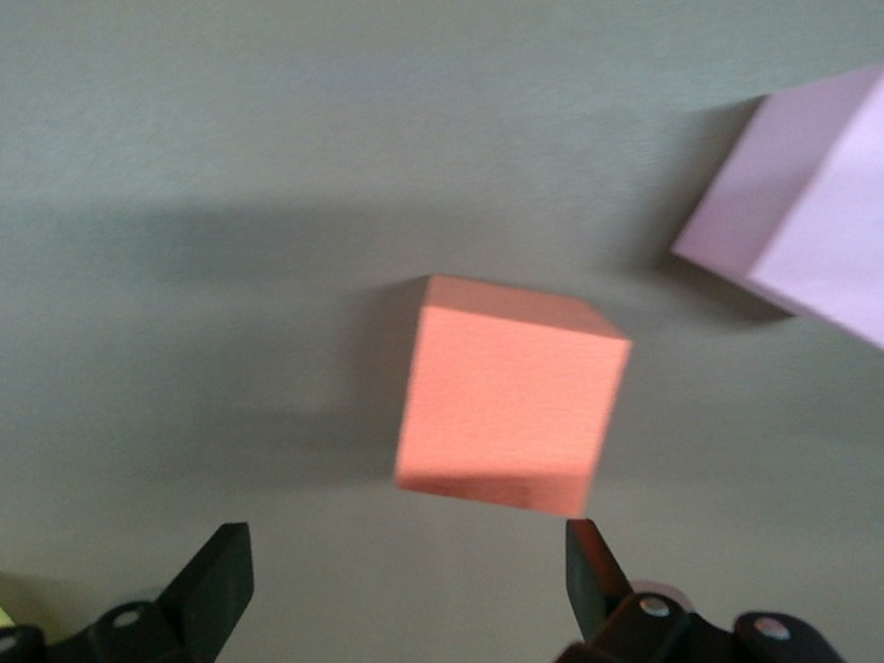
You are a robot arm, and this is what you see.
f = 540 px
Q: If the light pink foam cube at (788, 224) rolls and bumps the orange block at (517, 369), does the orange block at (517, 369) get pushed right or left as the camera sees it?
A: Left.
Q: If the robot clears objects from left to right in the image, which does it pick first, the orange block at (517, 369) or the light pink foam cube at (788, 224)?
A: The orange block.
